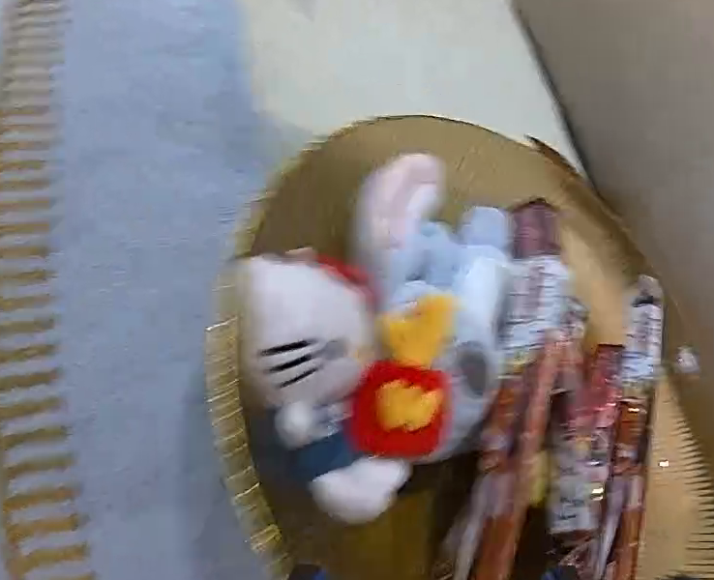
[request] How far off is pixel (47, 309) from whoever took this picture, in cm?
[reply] 21.1cm
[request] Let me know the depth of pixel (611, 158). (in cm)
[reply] 41.4cm
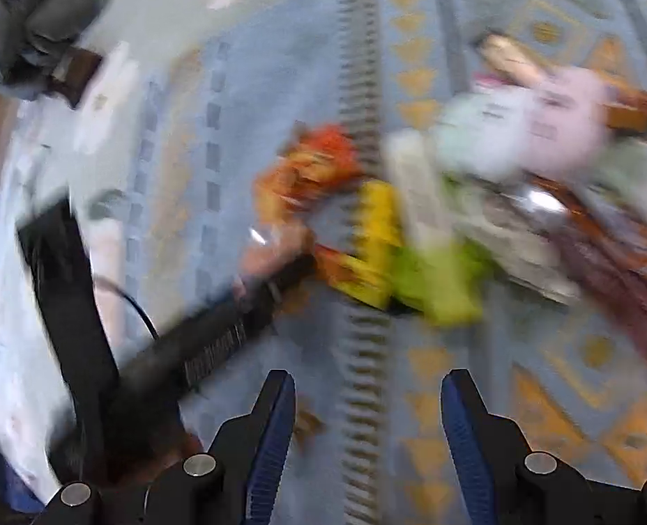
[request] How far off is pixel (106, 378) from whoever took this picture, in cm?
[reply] 16.2cm
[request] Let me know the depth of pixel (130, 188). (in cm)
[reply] 47.2cm
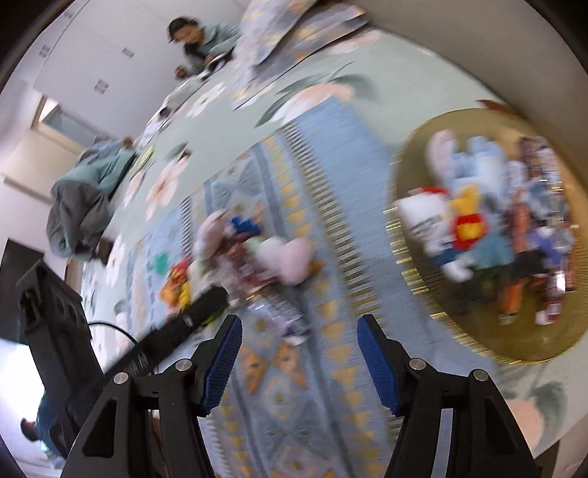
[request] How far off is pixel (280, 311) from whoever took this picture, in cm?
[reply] 24.4cm
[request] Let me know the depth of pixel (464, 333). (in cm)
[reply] 12.3cm
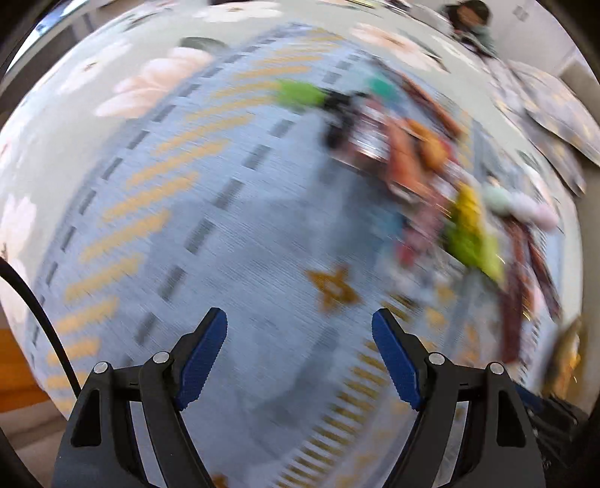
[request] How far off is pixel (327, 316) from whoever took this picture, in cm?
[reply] 15.8cm
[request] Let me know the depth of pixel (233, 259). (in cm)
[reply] 16.1cm
